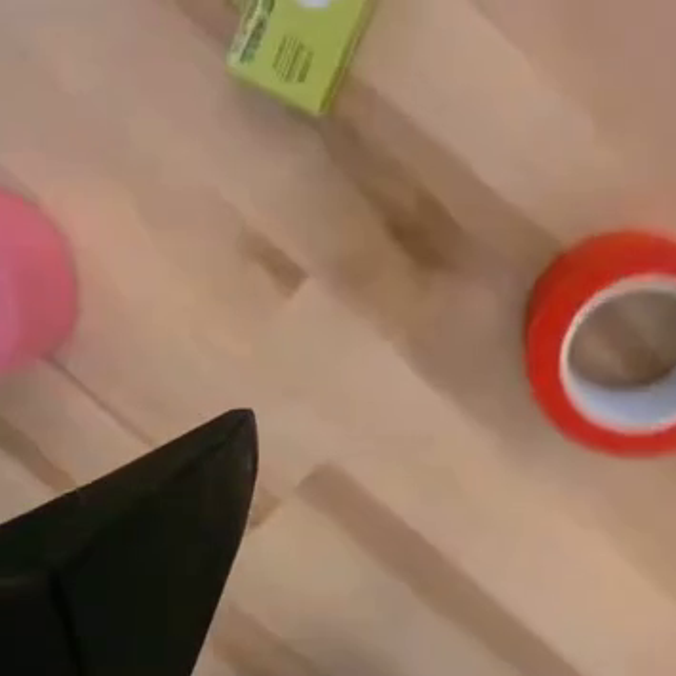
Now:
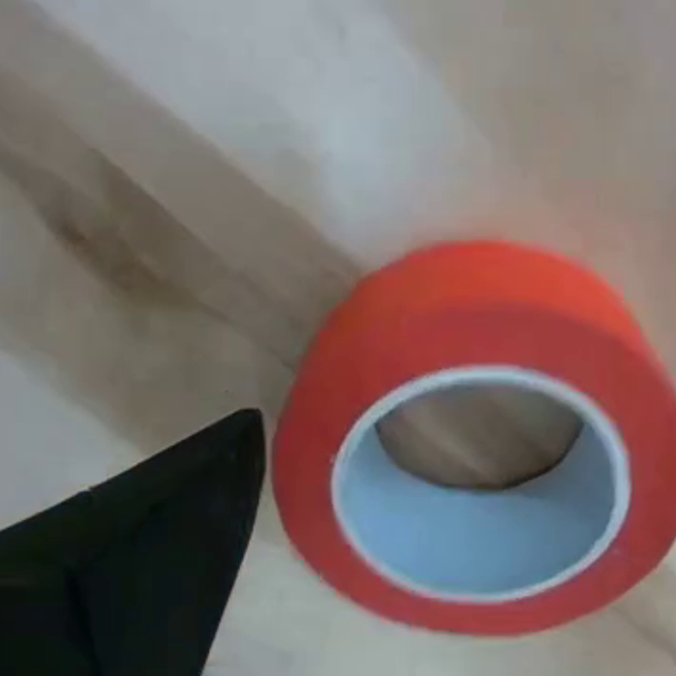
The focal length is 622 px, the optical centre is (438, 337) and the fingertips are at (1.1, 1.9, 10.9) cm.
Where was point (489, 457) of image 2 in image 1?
[630, 366]
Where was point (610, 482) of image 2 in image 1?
out of view
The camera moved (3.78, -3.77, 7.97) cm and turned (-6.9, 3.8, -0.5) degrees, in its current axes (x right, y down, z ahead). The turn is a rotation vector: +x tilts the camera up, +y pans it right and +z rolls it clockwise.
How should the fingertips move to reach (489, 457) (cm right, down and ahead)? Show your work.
Match in image 1: (630, 366)
Lens distortion: small
Without the rotation = (630, 366) rotated by (6.9, -3.8, 0.5) degrees = (586, 293)
Disparity in y = 293 - 457 = -164 px
Pixels from centre = 293 - 337 = -44 px
Depth = (focal length * move down - pixels from centre * move ahead) / disparity = (622 * (-3.77) - (-44) * 7.97) / (-164) = (-2344.94 - (-350.68)) / (-164) = -1994.26 / (-164) = 12.2 cm
Right of the camera = (x - centre x) * depth / focal length = (489 - 438) * 12.2 / 622 = 1.0 cm
Down from the camera = (y - centre y) * depth / focal length = (457 - 337) * 12.2 / 622 = 2.4 cm
Offset = (right, down, depth) - fingertips = (1.0, 2.4, 12.2) - (1.1, 1.9, 10.9) = (-0.1, 0.5, 1.3) cm
Between the fingers? maybe
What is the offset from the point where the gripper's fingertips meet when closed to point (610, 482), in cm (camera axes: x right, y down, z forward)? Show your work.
Match in image 1: out of view, so can't triangulate
Depth: about 9.9 cm
Right of the camera = (x - centre x) * depth / focal length = (610 - 438) * 9.9 / 622 = 2.7 cm
Down from the camera = (y - centre y) * depth / focal length = (482 - 337) * 9.9 / 622 = 2.3 cm
Offset = (right, down, depth) - fingertips = (2.7, 2.3, 9.9) - (1.1, 1.9, 10.9) = (1.6, 0.4, -1.0) cm
Between the fingers? yes
